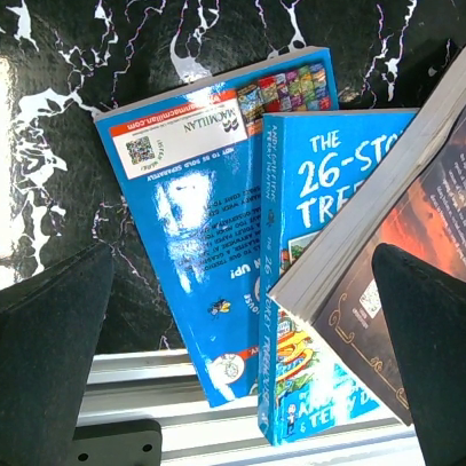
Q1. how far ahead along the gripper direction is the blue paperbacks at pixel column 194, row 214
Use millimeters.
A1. 69 mm

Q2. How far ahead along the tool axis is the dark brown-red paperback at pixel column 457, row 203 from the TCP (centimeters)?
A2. 8.5 cm

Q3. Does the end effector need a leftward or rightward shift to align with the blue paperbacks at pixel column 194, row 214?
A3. Left

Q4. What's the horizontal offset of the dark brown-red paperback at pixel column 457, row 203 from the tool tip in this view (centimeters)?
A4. Right: 12.2 cm

